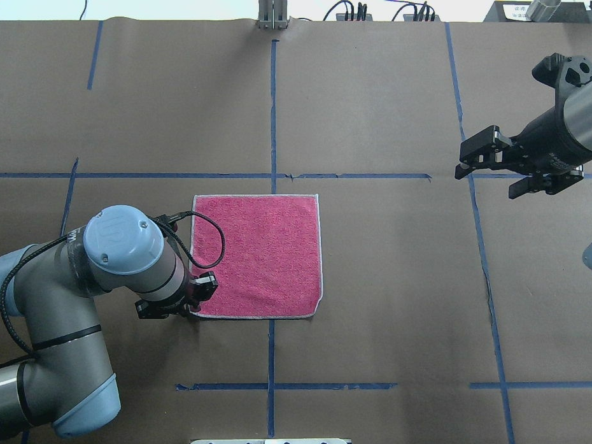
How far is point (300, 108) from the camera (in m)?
0.958
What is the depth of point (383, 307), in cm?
80.7
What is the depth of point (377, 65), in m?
0.992
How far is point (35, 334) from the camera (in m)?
0.491
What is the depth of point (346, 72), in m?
0.987
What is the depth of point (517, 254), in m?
0.842
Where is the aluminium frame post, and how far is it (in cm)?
(272, 14), 99.2 cm
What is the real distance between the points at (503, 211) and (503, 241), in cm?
6.1
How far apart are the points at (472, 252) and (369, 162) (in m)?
0.264
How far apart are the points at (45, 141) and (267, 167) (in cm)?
46.6
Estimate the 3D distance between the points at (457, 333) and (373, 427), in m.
0.222
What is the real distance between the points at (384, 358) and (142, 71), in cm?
78.2
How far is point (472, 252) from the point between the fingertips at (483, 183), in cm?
22.5
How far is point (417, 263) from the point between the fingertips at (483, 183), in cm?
22.5
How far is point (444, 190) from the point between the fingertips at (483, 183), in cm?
23.5
